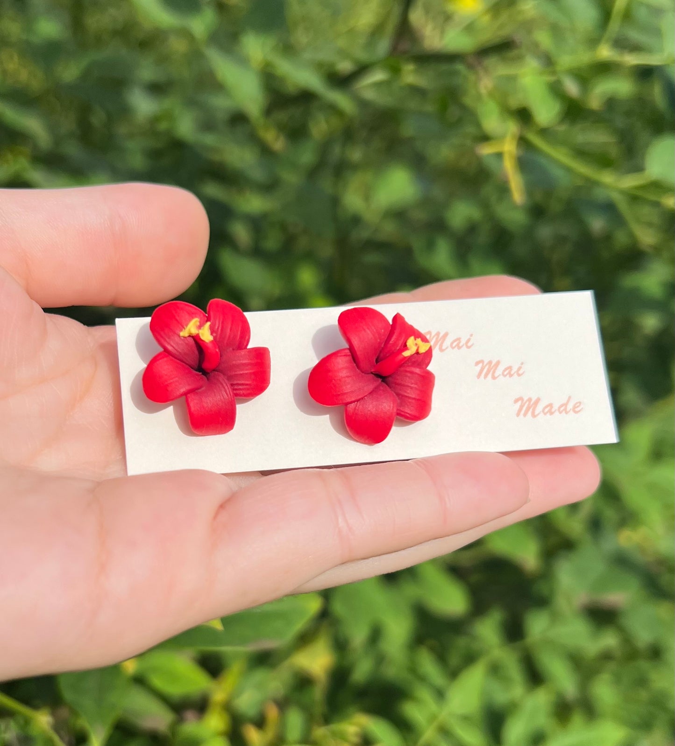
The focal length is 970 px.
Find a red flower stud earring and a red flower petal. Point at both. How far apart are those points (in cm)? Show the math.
Red flower stud earring: at (205, 362), depth ≈ 16.5 cm
Red flower petal: at (339, 379), depth ≈ 16.6 cm
Offset across the image ≈ 2.3 cm
Depth offset = 16.6 - 16.5 = 0.1 cm
Distance = sqrt(offset across the image^2 + depth offset^2) = sqrt(2.3^2 + 0.1^2) = 2.3 cm
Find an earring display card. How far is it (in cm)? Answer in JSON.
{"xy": [471, 407], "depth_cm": 17.8}
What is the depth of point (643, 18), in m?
0.159
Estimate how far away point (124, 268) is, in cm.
17.8
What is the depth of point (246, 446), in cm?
17.1
